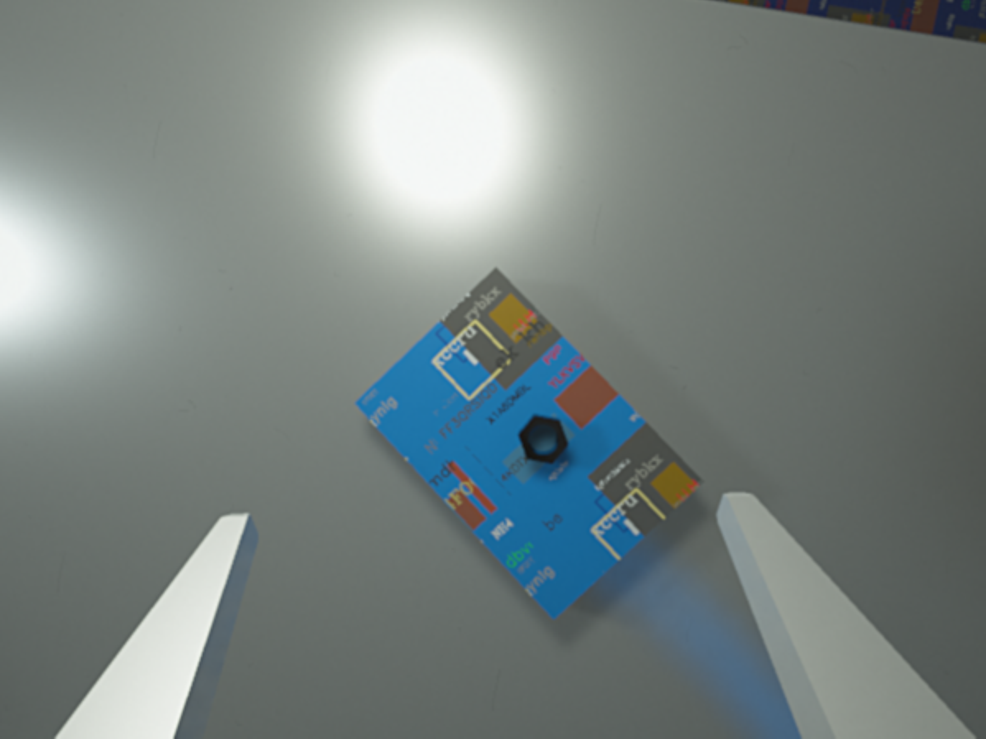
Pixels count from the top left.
Query: How far is the book beyond where the jaws currently end, along the gripper axis? Measure in cm. Return JSON.
Result: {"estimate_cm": 17.5}
Query: I need to know whether point <318, 404> is less than 20 cm from the hand's fingertips. Return JSON.
Result: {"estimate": false}
Query: Looking at the image, does the nut sit to the right of the end effector? Return JSON.
Result: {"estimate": true}
Query: you're the gripper. is point <586, 366> less than 10 cm from your fingertips? Return JSON.
Result: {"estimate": false}
Query: What is the depth gap between the gripper fingertips and the nut, along the approach direction only? Measure in cm. Return JSON.
Result: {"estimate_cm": 16.4}
Query: With 20 cm more along my pointing direction, would I still be short of point <28, 593>? Return JSON.
Result: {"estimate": false}
Query: Tell me the sideways distance I'd have to cover to line up with point <28, 593>. Measure in cm. Return JSON. Positive means right.
Result: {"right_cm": -30.1}
